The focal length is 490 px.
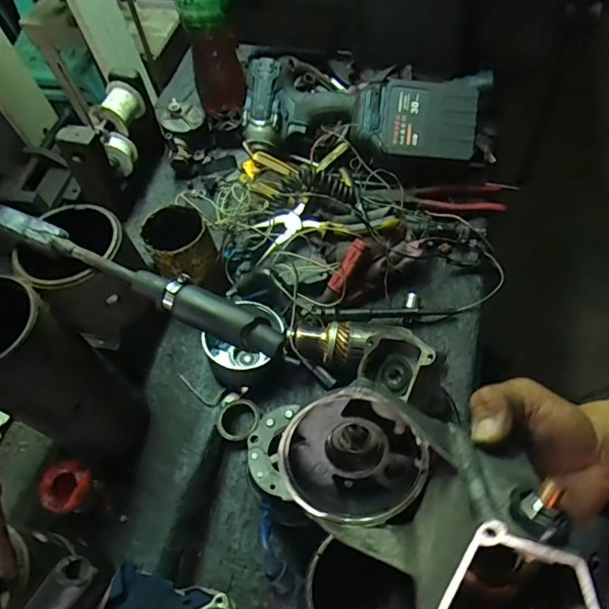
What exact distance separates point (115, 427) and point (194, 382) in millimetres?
106

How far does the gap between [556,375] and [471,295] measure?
1194 millimetres

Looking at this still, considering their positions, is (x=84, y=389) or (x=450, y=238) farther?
(x=450, y=238)

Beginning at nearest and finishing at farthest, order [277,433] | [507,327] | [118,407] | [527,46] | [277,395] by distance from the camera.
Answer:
[277,433]
[118,407]
[277,395]
[527,46]
[507,327]

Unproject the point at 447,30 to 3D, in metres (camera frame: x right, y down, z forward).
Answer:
(0.225, -0.427, 0.763)

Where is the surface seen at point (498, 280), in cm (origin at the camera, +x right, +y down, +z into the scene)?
(25.6, -3.0, 62.1)

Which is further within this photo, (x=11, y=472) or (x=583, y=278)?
(x=583, y=278)

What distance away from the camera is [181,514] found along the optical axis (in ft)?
1.73

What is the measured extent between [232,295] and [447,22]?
537 mm

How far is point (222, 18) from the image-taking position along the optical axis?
2.464 ft

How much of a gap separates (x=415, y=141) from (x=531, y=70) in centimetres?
35.8

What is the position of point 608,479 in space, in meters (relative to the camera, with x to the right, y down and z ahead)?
(0.195, 0.112, 0.291)

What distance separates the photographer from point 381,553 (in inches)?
10.69

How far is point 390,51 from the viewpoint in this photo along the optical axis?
0.81 m

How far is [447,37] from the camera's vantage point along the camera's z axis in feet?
2.54

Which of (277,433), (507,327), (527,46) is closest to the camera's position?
(277,433)

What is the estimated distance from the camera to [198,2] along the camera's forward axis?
727mm

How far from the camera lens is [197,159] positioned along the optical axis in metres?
0.80

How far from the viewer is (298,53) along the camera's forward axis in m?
0.86

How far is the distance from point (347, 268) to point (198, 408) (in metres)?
0.24

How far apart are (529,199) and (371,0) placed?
1.27m

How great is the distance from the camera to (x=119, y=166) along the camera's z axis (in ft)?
2.34

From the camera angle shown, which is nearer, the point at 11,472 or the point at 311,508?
the point at 311,508
